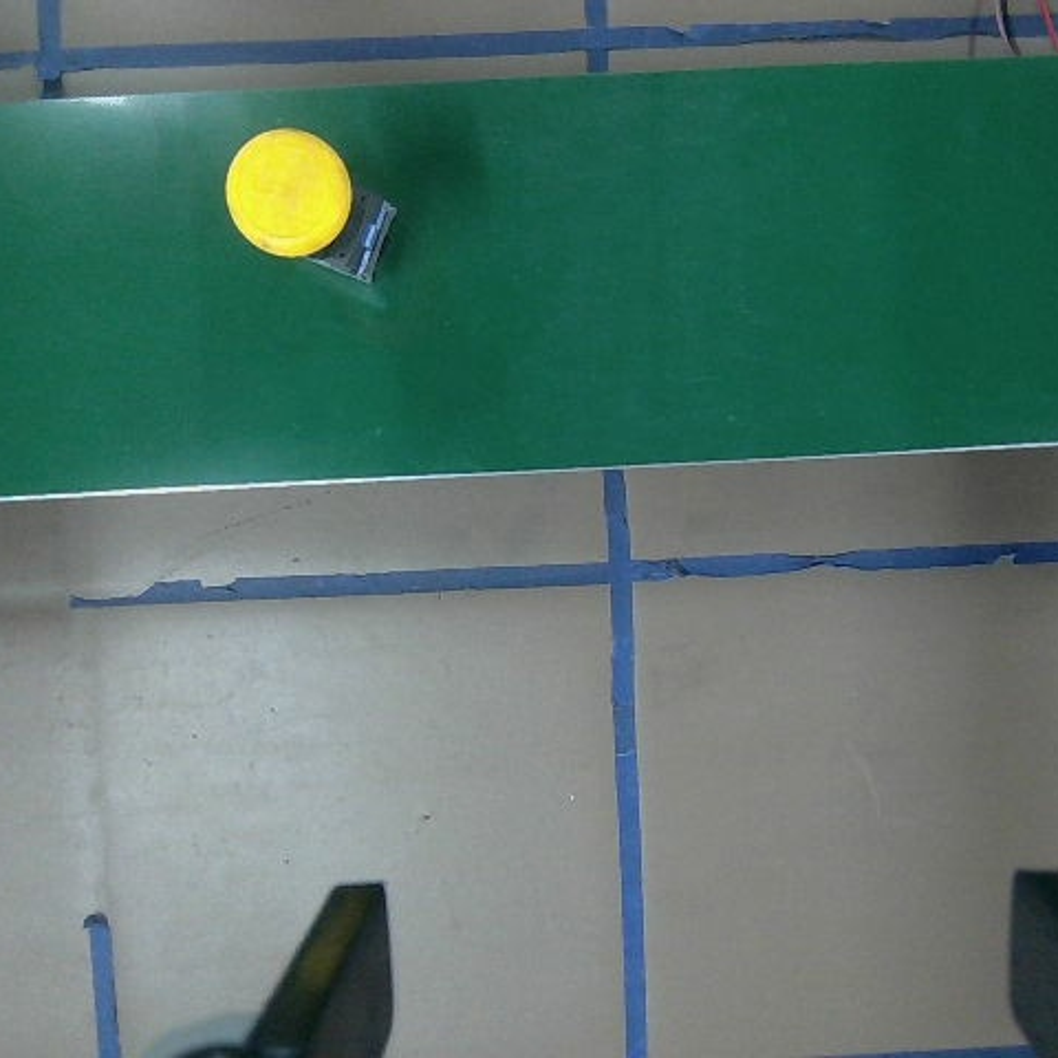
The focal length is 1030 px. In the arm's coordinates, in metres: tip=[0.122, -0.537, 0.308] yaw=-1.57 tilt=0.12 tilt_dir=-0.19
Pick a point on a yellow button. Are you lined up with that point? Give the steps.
Yellow button: at (287, 181)
Spot straight below the gripper: (630, 661)
Offset right in the image ≈ -0.119 m
Offset up in the image ≈ 0.184 m
Image right, in the arm's axes = (cos(yaw), sin(yaw)) = (cos(-1.57), sin(-1.57)) = (0.001, -1.000)
Image up, in the arm's axes = (-sin(yaw), cos(yaw)) = (1.000, 0.001)
Move = offset right × image right + offset up × image up = -0.119 × (0.001, -1.000) + 0.184 × (1.000, 0.001) = (0.184, 0.119) m
Goal = tip + move = (0.122, -0.537) + (0.184, 0.119) = (0.306, -0.418) m
Distance to move = √(0.184² + 0.119²) = 0.219 m
Lined up (within 0.02 m)? 0.219 ≥ 0.02, so no
